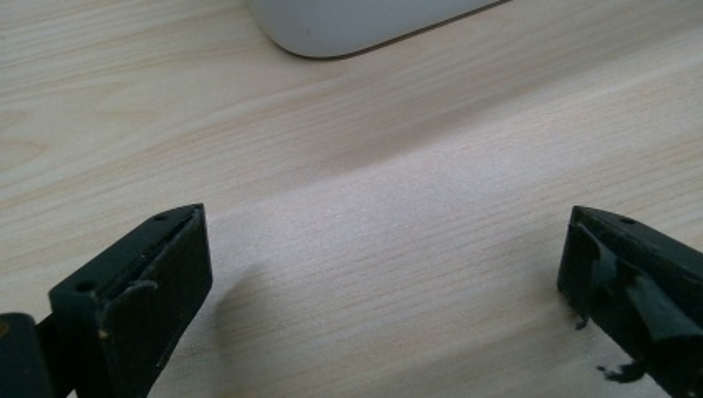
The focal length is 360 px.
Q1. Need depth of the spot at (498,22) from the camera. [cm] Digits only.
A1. 14.4

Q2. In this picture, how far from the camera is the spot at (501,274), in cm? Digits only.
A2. 9.8

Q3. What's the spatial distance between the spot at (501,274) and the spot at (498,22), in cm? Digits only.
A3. 10.4

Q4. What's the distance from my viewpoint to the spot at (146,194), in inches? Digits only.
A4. 4.7

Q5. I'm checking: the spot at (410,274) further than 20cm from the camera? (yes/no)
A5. No.

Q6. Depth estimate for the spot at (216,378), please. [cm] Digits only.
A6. 9.1

